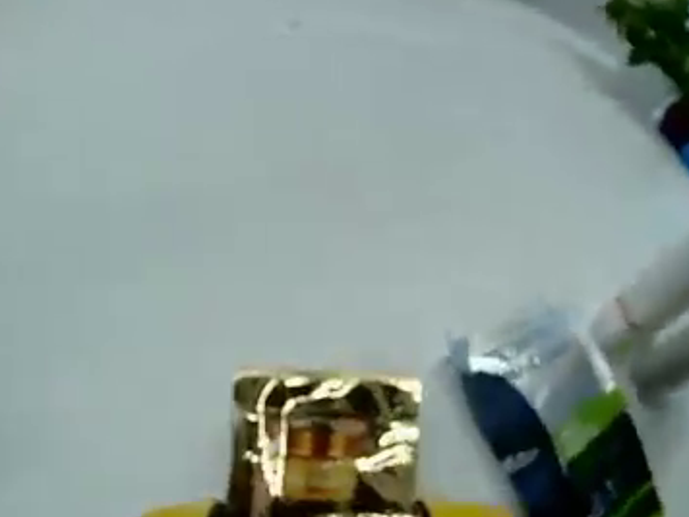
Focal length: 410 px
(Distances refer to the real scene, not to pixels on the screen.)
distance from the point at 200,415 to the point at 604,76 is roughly 45in
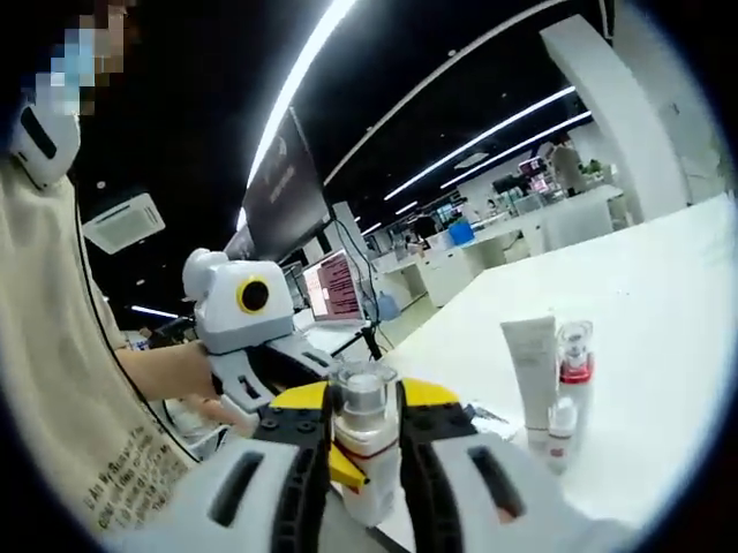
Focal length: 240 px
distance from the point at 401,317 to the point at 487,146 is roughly 172in
